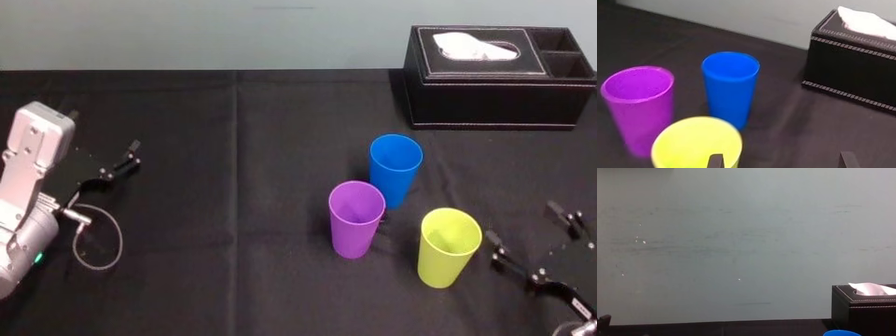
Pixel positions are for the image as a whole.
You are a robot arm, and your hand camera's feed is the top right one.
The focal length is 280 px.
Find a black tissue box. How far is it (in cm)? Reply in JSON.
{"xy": [889, 76], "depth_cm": 37.0}
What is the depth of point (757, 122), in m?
0.36
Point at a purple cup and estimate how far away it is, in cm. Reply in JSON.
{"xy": [638, 103], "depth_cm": 24.1}
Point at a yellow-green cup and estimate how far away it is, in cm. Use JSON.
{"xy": [692, 147], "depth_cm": 23.4}
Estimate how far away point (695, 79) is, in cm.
43.4
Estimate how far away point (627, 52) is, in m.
0.49
